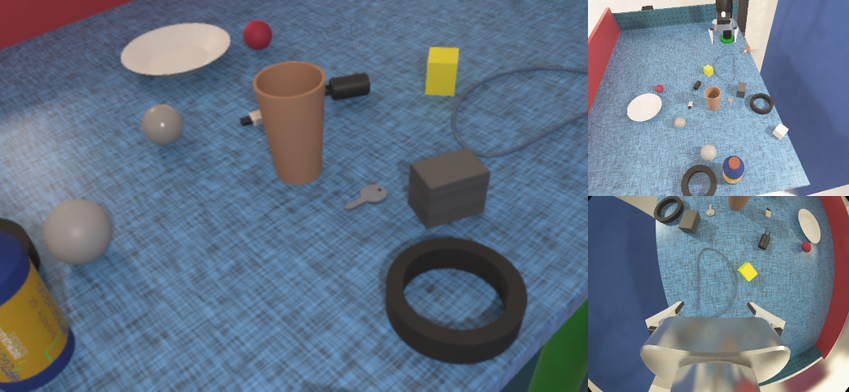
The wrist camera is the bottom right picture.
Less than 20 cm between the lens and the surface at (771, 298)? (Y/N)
N
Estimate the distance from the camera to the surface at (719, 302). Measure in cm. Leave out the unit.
30.8
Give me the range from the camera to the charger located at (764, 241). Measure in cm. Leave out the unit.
22.9
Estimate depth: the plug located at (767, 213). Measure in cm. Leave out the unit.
21.4
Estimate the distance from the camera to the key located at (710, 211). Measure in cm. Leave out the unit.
22.3
